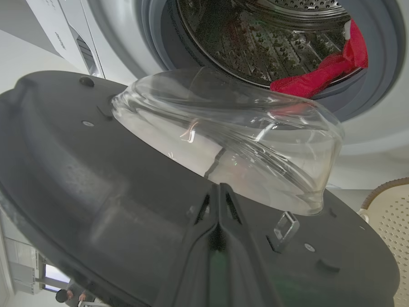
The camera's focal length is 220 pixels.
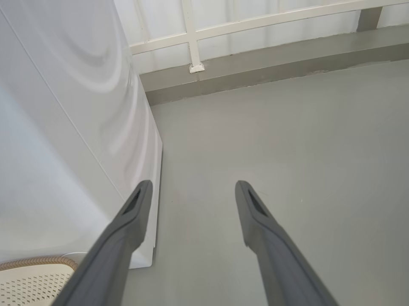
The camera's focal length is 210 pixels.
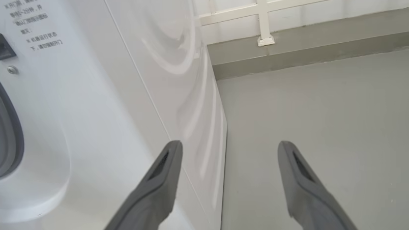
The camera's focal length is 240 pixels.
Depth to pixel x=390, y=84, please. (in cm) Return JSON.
{"estimate_cm": 68.9}
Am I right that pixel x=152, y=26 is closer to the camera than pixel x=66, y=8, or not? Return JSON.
{"estimate": false}
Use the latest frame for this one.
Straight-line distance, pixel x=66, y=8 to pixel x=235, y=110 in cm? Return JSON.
{"estimate_cm": 66.7}
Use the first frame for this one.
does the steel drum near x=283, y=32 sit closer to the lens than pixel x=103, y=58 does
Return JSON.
{"estimate": false}
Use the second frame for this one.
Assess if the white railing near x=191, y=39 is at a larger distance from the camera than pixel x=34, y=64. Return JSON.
{"estimate": true}
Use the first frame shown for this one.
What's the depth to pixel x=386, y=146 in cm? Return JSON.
{"estimate_cm": 34.5}
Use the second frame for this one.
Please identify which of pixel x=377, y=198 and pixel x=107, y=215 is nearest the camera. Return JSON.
{"estimate": "pixel x=107, y=215"}
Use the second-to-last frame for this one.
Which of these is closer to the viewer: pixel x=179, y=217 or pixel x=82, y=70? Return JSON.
{"estimate": "pixel x=82, y=70"}
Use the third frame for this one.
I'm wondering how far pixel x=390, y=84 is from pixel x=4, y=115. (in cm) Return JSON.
{"estimate_cm": 89.6}
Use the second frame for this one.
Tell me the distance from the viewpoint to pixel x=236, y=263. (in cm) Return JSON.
{"estimate_cm": 42.1}
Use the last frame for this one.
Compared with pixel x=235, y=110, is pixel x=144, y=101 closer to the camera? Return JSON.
{"estimate": true}
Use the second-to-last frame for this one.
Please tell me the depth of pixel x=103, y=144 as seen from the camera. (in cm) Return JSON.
{"estimate_cm": 29.1}
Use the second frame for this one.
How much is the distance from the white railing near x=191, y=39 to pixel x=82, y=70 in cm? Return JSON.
{"estimate_cm": 70.8}
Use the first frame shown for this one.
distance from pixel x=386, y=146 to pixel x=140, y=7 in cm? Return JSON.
{"estimate_cm": 41.8}
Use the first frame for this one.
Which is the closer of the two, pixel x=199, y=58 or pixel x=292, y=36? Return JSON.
{"estimate": "pixel x=199, y=58"}
